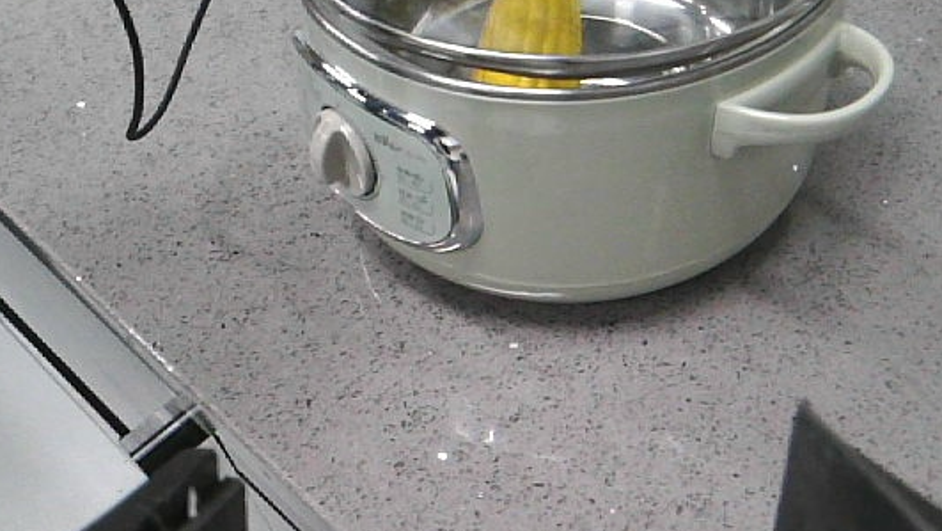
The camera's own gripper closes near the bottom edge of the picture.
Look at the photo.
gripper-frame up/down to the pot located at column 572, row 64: up by 3.0 cm
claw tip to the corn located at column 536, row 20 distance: 33.6 cm
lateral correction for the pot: right
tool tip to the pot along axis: 21.3 cm
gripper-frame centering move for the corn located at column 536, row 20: right by 1.7 cm / up by 3.5 cm
